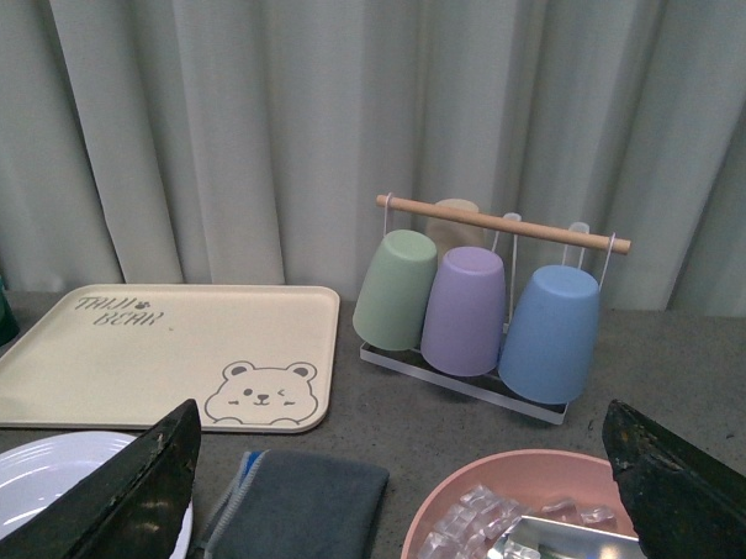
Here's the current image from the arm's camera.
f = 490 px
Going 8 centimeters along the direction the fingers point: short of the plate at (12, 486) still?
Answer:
yes
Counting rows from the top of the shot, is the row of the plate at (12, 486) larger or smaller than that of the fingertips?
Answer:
larger
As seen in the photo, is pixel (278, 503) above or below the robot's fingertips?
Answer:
below
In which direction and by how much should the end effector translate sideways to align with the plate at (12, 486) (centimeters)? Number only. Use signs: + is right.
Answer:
-28.8
